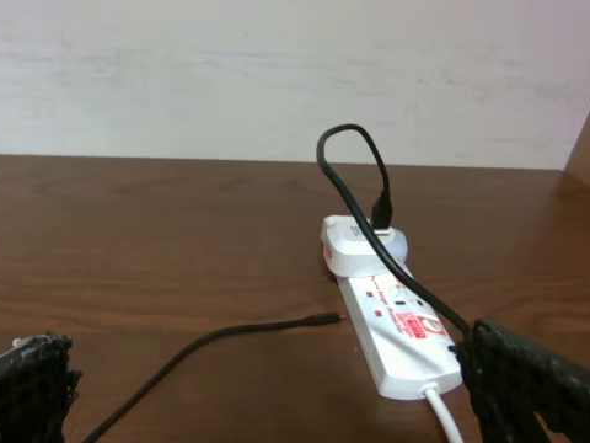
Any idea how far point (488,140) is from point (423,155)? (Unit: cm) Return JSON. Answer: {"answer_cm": 10.2}
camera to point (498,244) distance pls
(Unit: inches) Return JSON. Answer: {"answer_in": 18.6}
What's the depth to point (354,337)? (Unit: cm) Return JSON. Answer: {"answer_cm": 32.6}
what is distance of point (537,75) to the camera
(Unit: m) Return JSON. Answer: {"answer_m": 0.609}
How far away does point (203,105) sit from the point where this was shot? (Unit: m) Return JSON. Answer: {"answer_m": 0.556}
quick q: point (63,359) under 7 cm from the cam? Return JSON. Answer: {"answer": false}
